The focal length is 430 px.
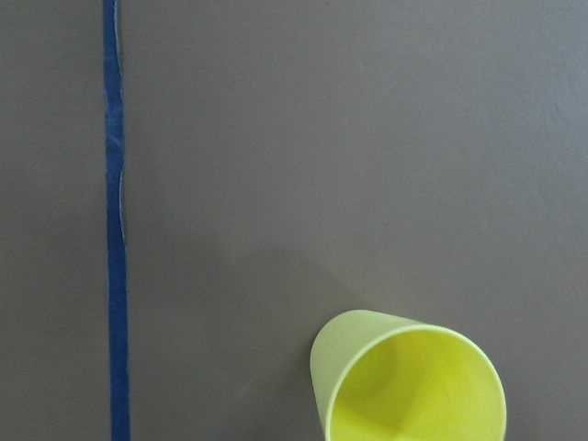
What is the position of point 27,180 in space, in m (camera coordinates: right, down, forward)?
(-0.139, -0.022, 0.222)

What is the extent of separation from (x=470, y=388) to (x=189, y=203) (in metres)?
0.166

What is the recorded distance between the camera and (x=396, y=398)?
0.230 meters

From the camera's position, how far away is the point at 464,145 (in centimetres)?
26.0

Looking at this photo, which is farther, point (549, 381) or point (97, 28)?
point (549, 381)

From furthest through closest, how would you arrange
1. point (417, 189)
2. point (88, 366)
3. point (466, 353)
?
point (417, 189) > point (88, 366) > point (466, 353)

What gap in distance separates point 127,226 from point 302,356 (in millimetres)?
122

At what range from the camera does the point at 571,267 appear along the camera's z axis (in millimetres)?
272

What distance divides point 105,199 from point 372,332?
15.4 centimetres

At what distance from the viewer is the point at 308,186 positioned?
0.805ft

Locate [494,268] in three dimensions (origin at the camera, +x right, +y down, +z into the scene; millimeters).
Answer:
(124, 28, 264)

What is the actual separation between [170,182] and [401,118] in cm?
13.8

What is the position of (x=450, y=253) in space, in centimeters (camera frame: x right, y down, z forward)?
(9.5, 1.8, 25.9)

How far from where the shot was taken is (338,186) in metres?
0.248

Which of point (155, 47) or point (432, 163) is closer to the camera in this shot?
point (155, 47)

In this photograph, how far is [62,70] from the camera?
0.738 ft

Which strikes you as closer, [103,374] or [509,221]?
[103,374]

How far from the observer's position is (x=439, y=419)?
0.203 metres

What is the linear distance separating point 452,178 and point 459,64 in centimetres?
7.0

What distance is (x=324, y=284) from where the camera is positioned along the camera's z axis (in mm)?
247

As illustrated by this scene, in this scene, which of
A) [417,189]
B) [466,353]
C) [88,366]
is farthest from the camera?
[417,189]

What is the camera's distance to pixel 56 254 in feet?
0.738

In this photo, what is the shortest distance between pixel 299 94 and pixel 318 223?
75 millimetres
